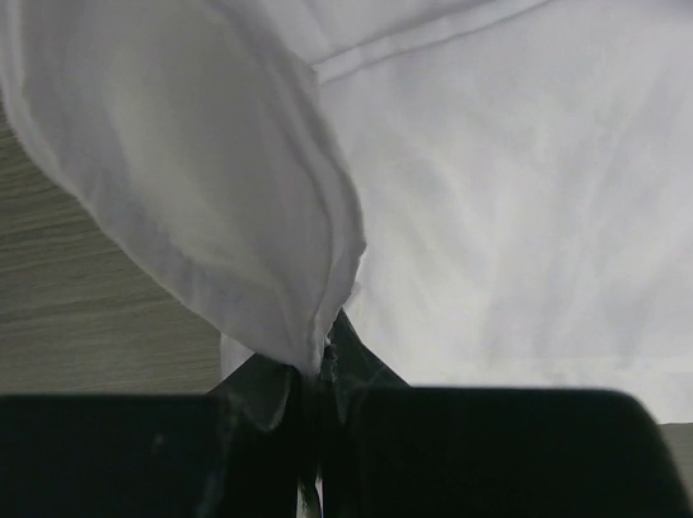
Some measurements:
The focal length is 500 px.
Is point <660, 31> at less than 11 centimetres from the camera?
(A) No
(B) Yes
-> A
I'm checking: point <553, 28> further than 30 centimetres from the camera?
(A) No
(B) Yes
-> A
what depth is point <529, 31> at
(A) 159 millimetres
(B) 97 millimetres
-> A
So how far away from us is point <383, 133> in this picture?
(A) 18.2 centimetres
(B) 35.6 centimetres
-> A
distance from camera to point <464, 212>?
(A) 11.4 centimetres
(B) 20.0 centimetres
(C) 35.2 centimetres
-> B
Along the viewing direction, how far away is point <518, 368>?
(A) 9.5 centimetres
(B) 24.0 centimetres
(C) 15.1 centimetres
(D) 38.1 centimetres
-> B
